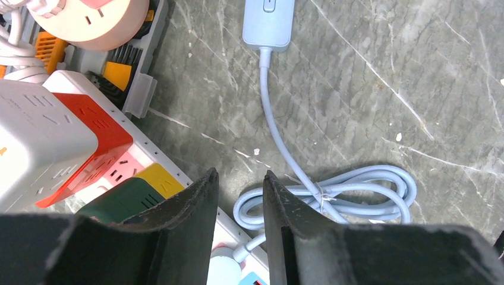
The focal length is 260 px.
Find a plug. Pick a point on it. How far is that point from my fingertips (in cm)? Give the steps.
Where the fingertips would meet: at (240, 174), depth ≈ 14.9 cm
Plug: at (268, 17), depth ≈ 22.8 cm
Ahead = object depth - fingertip depth = 22.8 - 14.9 = 7.9 cm
Right of the fingertips ≈ 2.1 cm
Down from the fingertips ≈ -13.0 cm
Total distance = √(ahead² + right² + down²) = √(7.9² + 2.1² + (-13.0)²) = 15.4 cm
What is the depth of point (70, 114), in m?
0.155
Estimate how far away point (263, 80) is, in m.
0.249
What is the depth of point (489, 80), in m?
0.240
